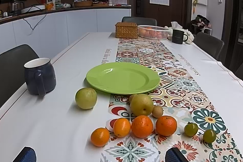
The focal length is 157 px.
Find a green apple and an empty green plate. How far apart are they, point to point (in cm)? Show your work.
Green apple: at (86, 98), depth ≈ 33.4 cm
Empty green plate: at (123, 78), depth ≈ 47.6 cm
Gap in the image plane ≈ 11.9 cm
Depth gap = 47.6 - 33.4 = 14.2 cm
Straight-line distance = √(gap in the image plane² + depth gap²) = √(11.9² + 14.2²) = 18.5 cm
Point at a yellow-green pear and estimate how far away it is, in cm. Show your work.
Pixel: (141, 104)
Opposite edges: (130, 105), (153, 104)
Apparent size = √((153 - 130)² + (105 - 104)²) = 23 px
Real size ≈ 4.8 cm
Distance = focal length · real size / apparent size = 157 · 4.8 / 23 = 32.8 cm
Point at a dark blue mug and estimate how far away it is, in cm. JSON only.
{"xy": [40, 76], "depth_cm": 36.7}
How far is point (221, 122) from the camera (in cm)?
29.5
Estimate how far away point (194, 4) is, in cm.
174.2
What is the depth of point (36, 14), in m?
1.22
